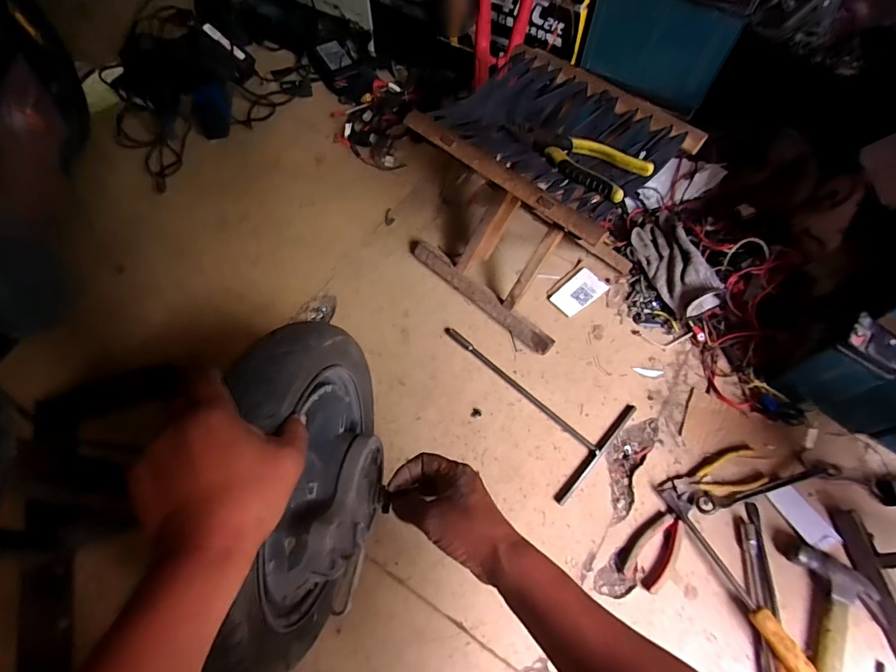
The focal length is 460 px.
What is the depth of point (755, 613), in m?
0.579
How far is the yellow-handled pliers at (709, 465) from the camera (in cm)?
66.9
